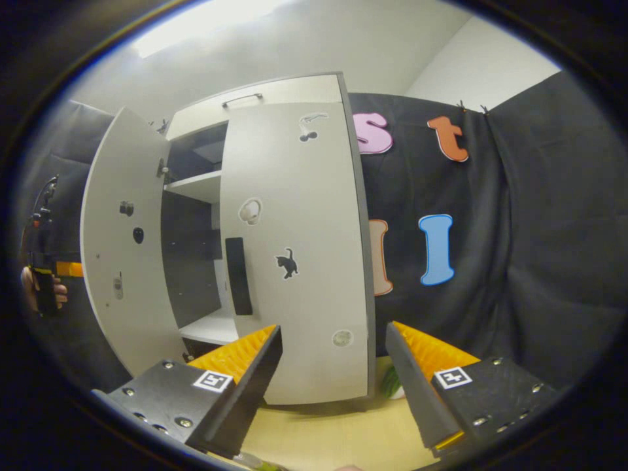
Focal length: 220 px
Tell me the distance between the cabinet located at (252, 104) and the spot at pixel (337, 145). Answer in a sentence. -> The distance is about 10.9in.
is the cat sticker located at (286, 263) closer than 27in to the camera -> Yes
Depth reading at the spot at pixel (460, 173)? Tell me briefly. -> About 27.5in.
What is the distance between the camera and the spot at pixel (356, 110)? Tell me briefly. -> About 28.7in from the camera.
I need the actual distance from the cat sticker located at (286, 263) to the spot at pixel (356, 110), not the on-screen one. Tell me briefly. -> About 30.6in apart.
